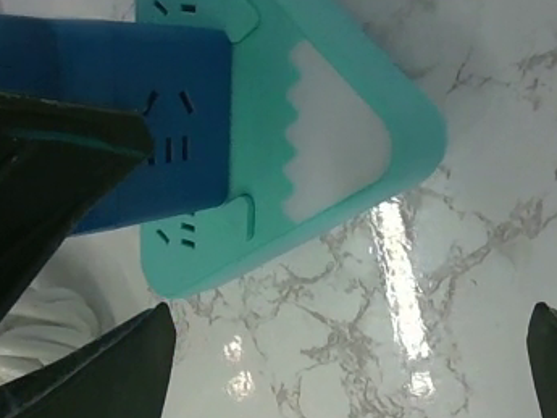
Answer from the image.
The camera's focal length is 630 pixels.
Is the surface at (339,81) nearer to the point the photo was taken from than the surface at (535,325)?
Nope
Assess if the surface at (152,259) is at a larger distance from the camera than the surface at (13,257).
Yep
Can you measure the surface at (347,121) to the surface at (535,325), in meters?
~0.081 m
The surface at (339,81) from the surface at (78,307), distance, in meters?
~0.189 m
Camera distance of the surface at (5,128), in meters?
~0.152 m
